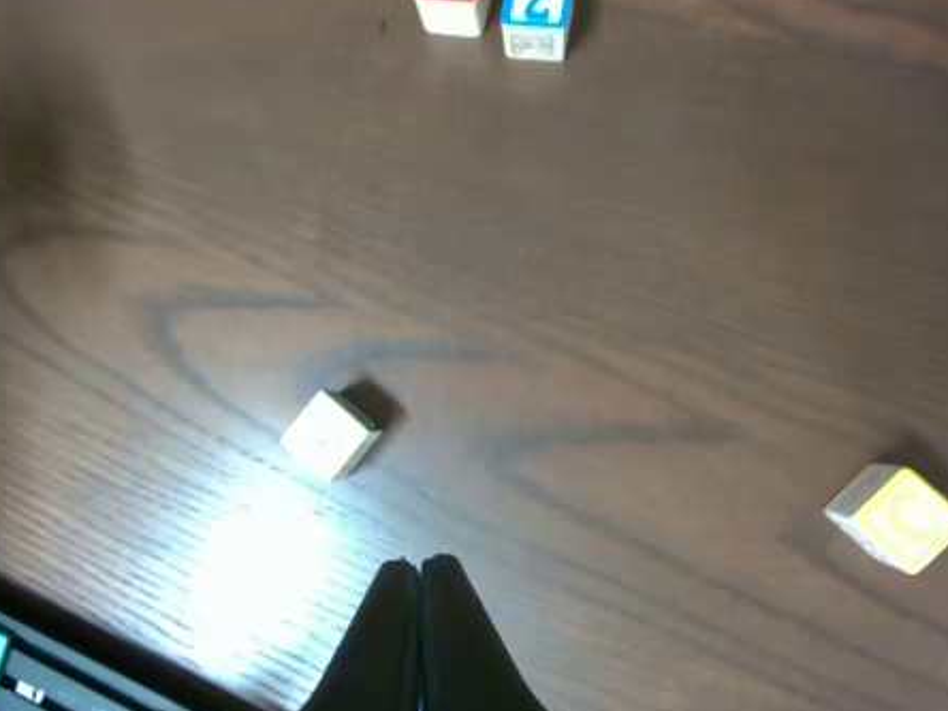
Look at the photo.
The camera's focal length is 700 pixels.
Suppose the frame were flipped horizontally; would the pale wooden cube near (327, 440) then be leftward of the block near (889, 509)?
no
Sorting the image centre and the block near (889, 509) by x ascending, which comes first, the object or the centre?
the centre
